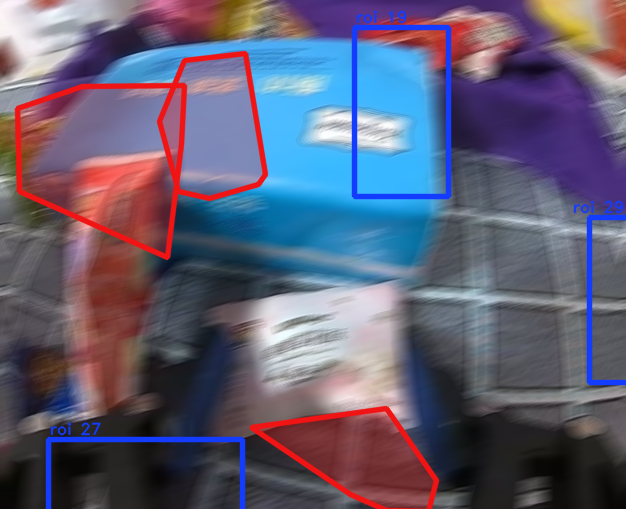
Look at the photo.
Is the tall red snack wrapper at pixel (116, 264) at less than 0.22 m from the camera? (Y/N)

Y

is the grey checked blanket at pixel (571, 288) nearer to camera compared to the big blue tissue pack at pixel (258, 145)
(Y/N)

N

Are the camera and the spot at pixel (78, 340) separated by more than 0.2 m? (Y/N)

N

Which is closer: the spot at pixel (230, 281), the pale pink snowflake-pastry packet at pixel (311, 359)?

The pale pink snowflake-pastry packet at pixel (311, 359)

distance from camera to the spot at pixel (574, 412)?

~0.100 m

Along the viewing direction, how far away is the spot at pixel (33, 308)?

~0.138 m

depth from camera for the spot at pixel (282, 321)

~0.117 m

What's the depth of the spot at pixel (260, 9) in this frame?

~0.165 m

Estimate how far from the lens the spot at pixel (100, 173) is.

~0.100 m

